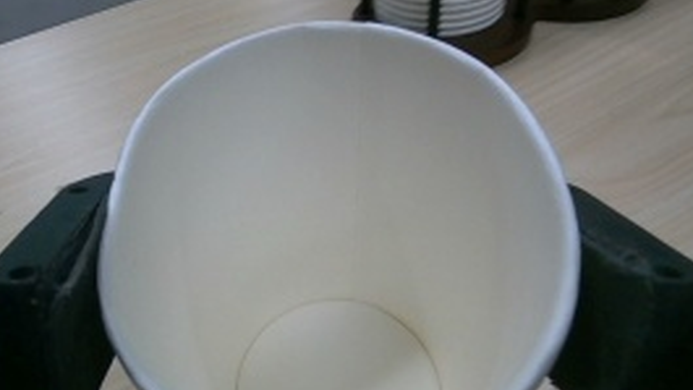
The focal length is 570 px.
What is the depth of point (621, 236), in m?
0.073
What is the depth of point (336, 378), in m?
0.135
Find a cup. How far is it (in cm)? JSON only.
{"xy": [338, 263], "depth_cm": 13.5}
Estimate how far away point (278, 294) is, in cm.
13.9
